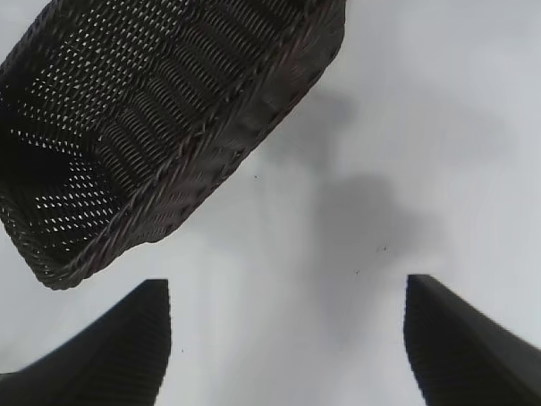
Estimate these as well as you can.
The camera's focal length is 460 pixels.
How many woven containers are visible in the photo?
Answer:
There is one woven container visible.
camera to the basket located at 169,105 distance pls
Roughly is fine.
Answer:
As far as I can tell, the basket located at 169,105 is 37 cm from the camera.
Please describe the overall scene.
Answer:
A dark brown woven basket, partly out of view, rests at the upper left on a pale, smooth surface. Two dark gripper fingers appear at the lower edge, and soft shadows fall across the otherwise bare surface.
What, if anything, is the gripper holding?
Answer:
Nothing.
